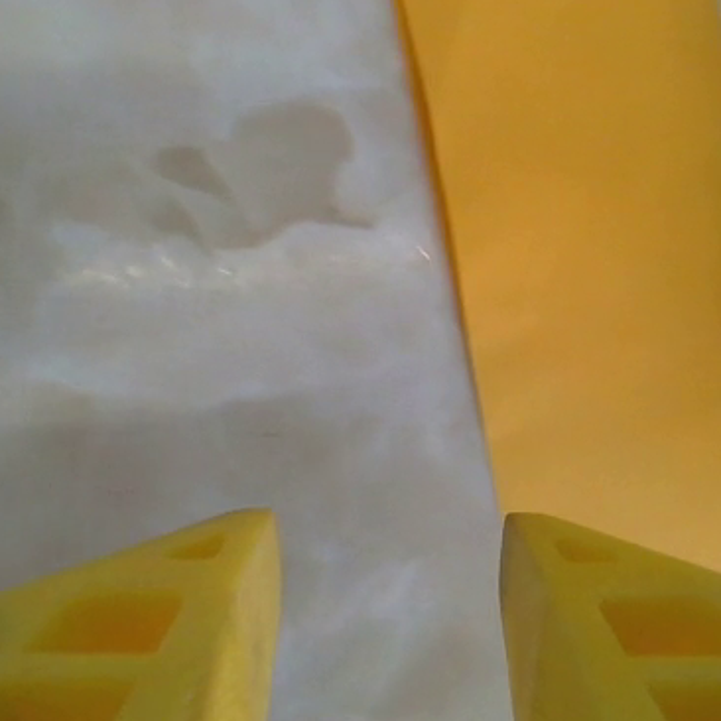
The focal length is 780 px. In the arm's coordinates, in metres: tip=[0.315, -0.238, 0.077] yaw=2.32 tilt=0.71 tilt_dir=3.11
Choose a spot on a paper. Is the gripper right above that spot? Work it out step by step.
Paper: at (586, 182)
Going straight down, the gripper lands at: (220, 453)
Error right in the image ≈ 0.091 m
Error up in the image ≈ 0.058 m
Image right, in the arm's axes = (cos(yaw), sin(yaw)) = (cos(2.32), sin(2.32)) = (-0.681, 0.732)
Image up, in the arm's axes = (-sin(yaw), cos(yaw)) = (-0.732, -0.681)
Move = error right × image right + error up × image up = 0.091 × (-0.681, 0.732) + 0.058 × (-0.732, -0.681) = (-0.104, 0.027) m
New position = tip + move = (0.315, -0.238) + (-0.104, 0.027) = (0.211, -0.211) m
Distance to move = √((-0.104)² + 0.027²) = 0.107 m
Lined up (within 0.02 m)? 0.107 ≥ 0.02, so no
